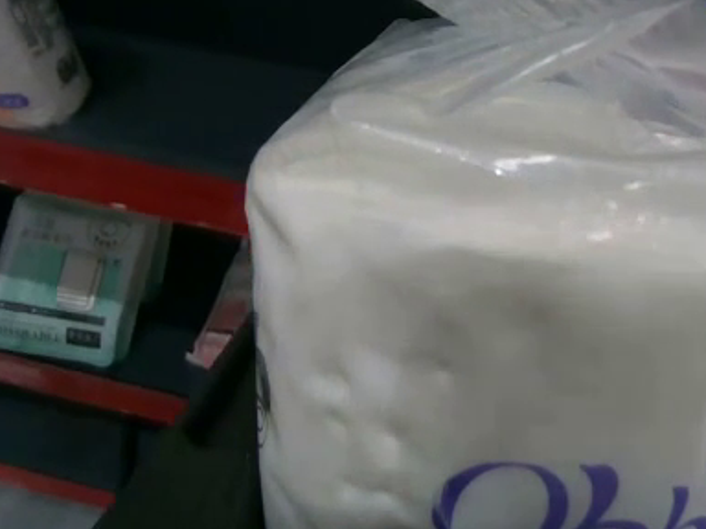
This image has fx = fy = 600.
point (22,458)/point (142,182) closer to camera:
point (142,182)
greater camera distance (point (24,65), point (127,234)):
point (127,234)
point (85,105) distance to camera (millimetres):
493
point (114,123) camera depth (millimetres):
478
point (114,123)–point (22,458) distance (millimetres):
914
